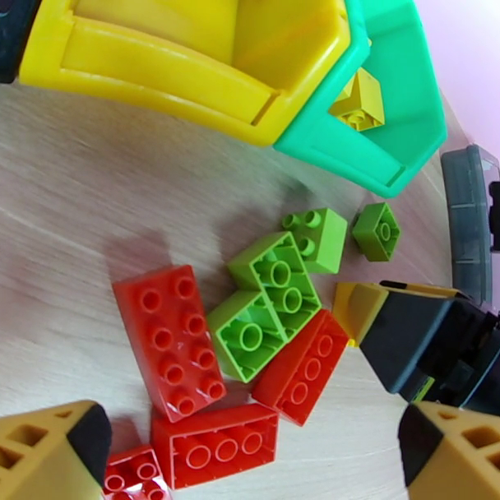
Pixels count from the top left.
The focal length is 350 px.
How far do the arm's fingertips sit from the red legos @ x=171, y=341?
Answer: 5.5 centimetres, roughly.
